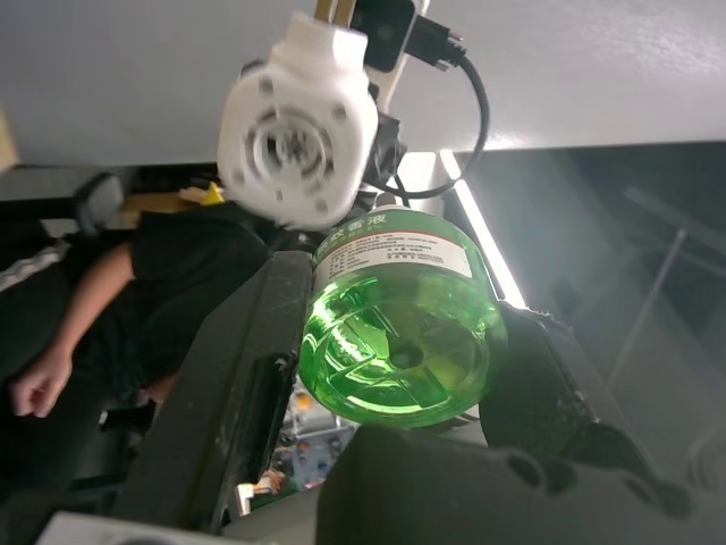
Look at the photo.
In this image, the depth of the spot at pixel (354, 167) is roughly 15.4 centimeters.
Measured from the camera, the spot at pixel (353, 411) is 10.0 centimeters away.
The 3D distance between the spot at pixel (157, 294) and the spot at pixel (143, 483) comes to 96.0 centimeters.
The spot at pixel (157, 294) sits 93.2 centimeters from the camera.
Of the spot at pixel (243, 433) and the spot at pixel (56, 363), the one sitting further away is the spot at pixel (56, 363).
